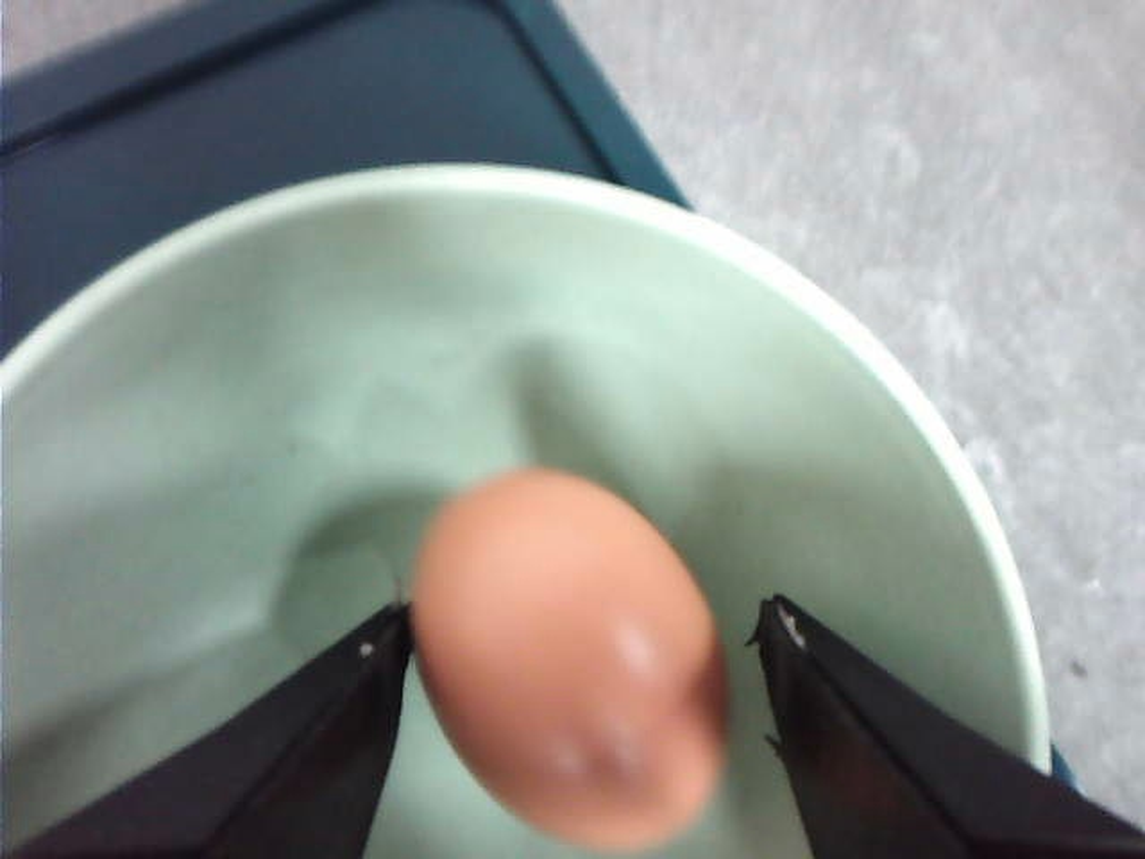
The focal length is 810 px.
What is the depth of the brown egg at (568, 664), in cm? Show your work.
Real span ≈ 4.0 cm
Edge pixels: (443, 722), (704, 602)
Apparent span = sqrt((704 - 443)^2 + (722 - 602)^2) = 287 px
Distance from the camera = focal length * real span / apparent span = 810 * 4.0 / 287 = 11.3 cm
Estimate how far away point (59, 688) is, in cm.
11.2
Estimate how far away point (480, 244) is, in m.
0.114
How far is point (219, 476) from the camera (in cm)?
12.8
